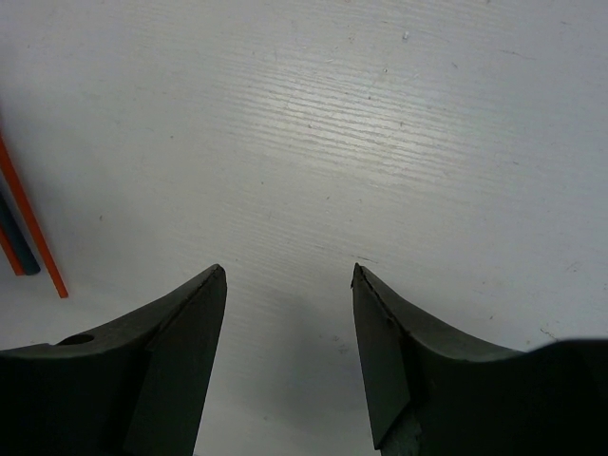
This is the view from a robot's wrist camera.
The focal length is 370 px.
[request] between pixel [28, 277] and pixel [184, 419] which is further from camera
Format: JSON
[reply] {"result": "pixel [28, 277]"}
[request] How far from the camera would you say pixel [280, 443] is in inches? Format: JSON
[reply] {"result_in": 9.2}
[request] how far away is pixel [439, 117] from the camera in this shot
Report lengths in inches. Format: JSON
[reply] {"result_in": 8.2}
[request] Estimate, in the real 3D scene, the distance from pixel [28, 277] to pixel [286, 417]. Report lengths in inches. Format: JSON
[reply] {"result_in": 7.9}
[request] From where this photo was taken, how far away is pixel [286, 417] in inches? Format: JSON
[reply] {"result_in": 9.2}
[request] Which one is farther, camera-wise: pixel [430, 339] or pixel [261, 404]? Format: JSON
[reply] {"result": "pixel [261, 404]"}
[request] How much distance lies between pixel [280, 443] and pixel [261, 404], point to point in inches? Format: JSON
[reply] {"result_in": 1.1}
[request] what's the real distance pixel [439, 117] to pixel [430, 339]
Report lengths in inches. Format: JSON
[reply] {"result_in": 6.5}
